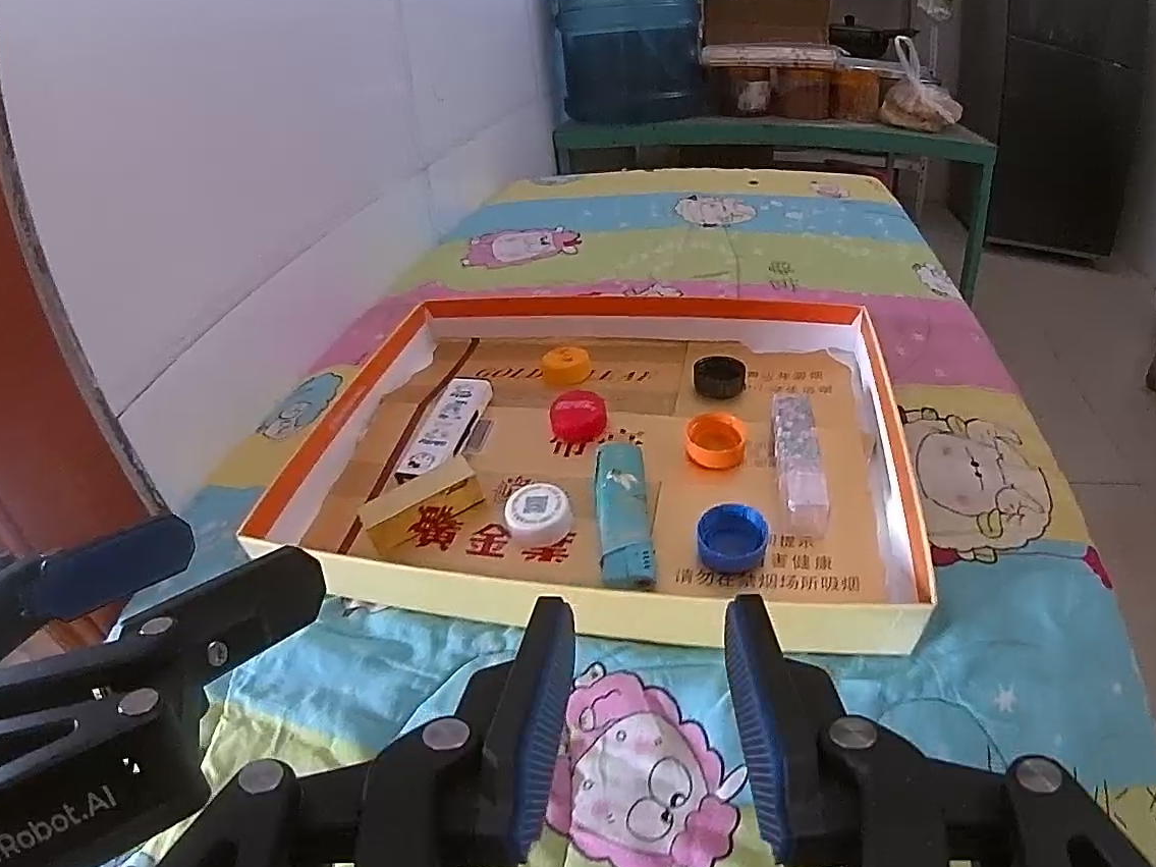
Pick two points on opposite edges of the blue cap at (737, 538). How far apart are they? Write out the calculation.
Physical size ≈ 3.1 cm
Edge pixels: (697, 538), (768, 538)
Size in pixels = 768 - 697 = 71 px
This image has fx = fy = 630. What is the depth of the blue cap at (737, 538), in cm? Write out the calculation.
Depth = focal length * physical size / size in pixels = 630 * 3.1 / 71 = 27.5 cm
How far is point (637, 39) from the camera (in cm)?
93.9
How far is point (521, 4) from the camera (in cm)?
78.2
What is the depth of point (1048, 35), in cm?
134.5
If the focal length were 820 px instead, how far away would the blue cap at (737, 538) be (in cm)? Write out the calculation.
Depth = focal length * physical size / size in pixels = 820 * 3.1 / 71 = 35.8 cm
